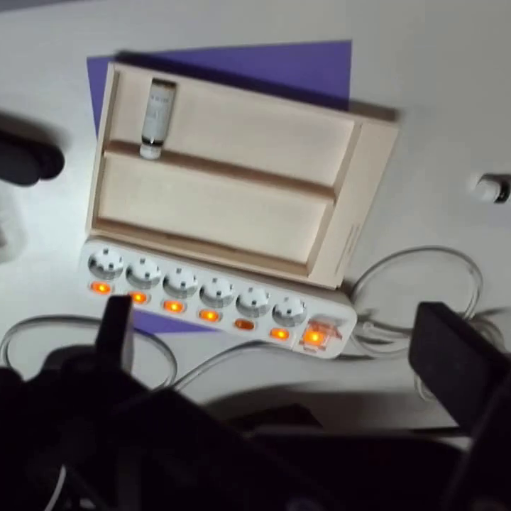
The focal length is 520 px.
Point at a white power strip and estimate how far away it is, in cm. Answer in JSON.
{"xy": [179, 289], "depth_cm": 59.0}
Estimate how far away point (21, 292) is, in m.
0.633
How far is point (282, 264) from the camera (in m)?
0.584
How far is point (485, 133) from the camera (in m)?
0.524
